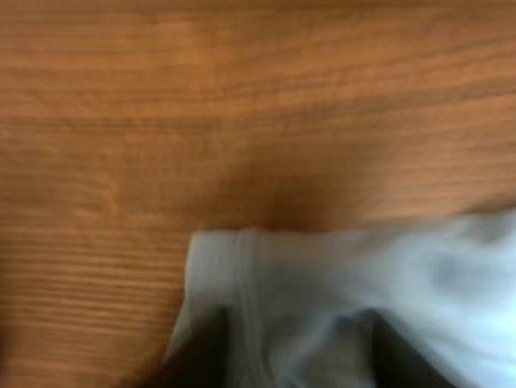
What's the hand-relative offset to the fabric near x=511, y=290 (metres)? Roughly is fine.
0.06 m to the right, 0.00 m up and 0.01 m forward in the gripper frame.
